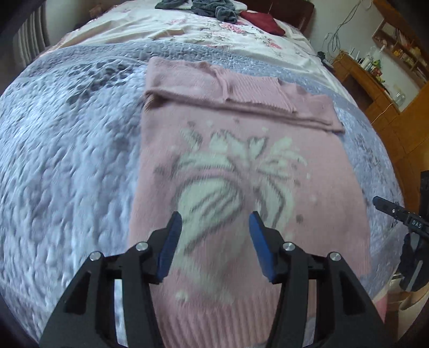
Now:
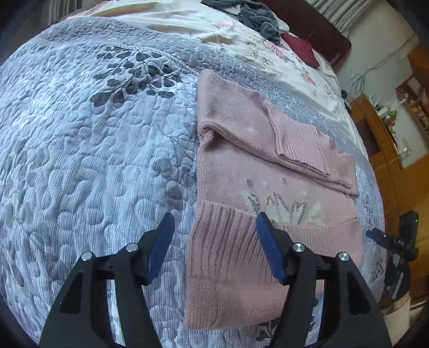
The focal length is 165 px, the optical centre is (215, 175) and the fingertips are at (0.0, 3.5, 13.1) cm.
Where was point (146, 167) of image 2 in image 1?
[101, 128]
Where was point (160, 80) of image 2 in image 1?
[116, 76]
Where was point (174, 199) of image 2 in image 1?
[122, 143]
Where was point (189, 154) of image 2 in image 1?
[137, 115]
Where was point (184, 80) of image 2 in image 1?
[136, 71]
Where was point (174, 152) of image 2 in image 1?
[122, 115]
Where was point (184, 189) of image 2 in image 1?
[131, 137]
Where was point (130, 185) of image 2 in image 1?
[90, 141]
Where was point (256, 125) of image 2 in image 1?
[202, 84]
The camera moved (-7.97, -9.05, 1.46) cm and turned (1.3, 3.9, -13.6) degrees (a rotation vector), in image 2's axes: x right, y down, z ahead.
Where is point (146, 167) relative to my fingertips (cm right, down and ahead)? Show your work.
Match in image 1: (101, 128)
Lens distortion: too large to triangulate
Depth ~ 16.3 cm
Right of the camera ~ -7.3 cm
Down from the camera ~ -0.9 cm
From the fingertips = (right, down, depth) - fingertips = (-7.3, -0.9, 16.3) - (0.0, 3.5, 13.1) = (-7.3, -4.4, 3.2) cm
Between the fingers? no
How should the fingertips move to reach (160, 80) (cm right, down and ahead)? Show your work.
Match in image 1: (116, 76)
Lens distortion: too large to triangulate
Depth ~ 23.4 cm
Right of the camera ~ -9.3 cm
Down from the camera ~ -16.2 cm
From the fingertips = (right, down, depth) - fingertips = (-9.3, -16.2, 23.4) - (0.0, 3.5, 13.1) = (-9.3, -19.7, 10.3) cm
Between the fingers? no
